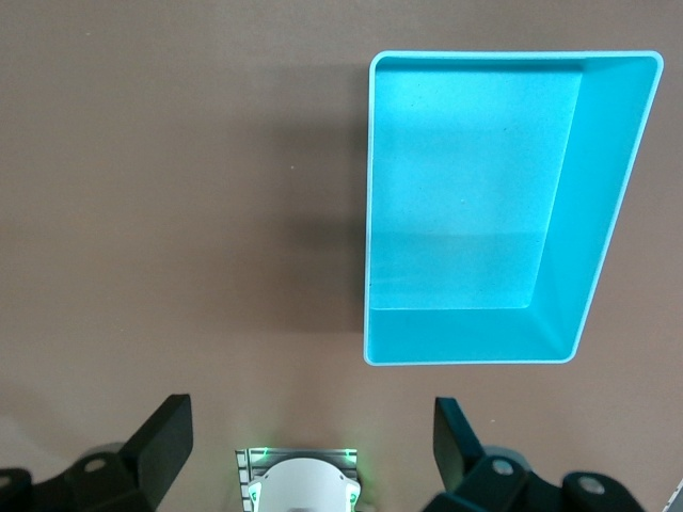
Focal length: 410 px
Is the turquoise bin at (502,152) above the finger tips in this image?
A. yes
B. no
A.
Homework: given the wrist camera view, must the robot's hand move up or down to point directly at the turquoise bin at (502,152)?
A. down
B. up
B.
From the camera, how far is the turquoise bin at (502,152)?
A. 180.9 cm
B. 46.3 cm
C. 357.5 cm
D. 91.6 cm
B.
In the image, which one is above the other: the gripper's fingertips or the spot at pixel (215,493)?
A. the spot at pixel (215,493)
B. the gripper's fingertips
B.
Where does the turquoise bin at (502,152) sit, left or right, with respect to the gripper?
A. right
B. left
A.
